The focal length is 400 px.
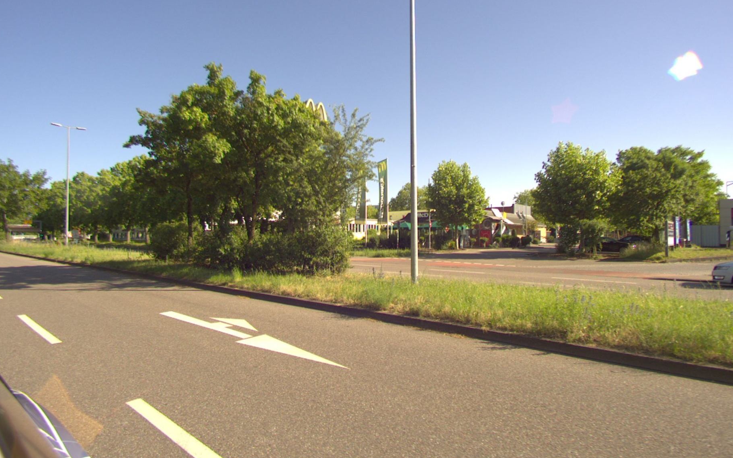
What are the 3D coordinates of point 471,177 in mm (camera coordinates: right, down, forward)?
(9417, -4501, 35807)

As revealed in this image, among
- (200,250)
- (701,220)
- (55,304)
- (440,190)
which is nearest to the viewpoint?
(55,304)

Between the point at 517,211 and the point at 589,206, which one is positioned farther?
the point at 517,211

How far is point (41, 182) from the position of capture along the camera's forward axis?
52.3 metres

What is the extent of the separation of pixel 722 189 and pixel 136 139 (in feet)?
171

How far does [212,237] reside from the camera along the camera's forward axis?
14.6 metres

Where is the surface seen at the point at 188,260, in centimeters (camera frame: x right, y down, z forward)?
(-666, 115, 1501)

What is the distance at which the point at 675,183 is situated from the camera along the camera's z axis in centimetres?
2628

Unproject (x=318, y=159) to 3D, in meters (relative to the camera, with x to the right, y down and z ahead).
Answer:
(-1.35, -1.91, 11.26)

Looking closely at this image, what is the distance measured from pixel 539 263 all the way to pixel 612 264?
367 cm

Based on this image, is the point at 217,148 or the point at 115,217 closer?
the point at 217,148

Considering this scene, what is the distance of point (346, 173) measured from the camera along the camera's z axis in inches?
487

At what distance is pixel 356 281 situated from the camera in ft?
30.2

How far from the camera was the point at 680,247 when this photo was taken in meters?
27.2

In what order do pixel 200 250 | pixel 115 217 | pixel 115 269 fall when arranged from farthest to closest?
pixel 115 217 → pixel 115 269 → pixel 200 250

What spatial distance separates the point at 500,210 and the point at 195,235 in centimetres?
6158

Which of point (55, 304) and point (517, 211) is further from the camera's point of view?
point (517, 211)

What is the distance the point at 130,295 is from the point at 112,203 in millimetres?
68848

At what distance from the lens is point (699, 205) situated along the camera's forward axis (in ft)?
130

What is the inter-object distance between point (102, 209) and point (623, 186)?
8282 centimetres

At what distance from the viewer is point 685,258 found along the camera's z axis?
949 inches

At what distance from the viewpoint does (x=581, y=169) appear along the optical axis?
27.8 metres

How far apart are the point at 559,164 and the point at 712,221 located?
870 inches
